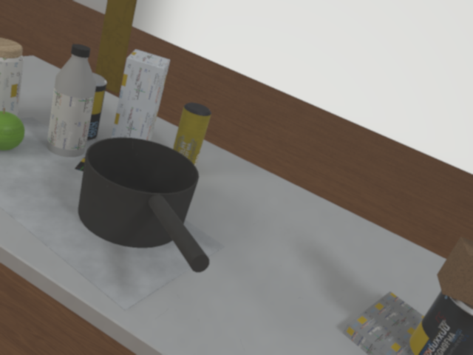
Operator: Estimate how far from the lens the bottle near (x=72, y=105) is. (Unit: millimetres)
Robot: around 790 mm
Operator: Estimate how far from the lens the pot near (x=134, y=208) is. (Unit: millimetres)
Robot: around 638 mm
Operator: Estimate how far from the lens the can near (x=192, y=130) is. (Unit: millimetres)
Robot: around 866 mm
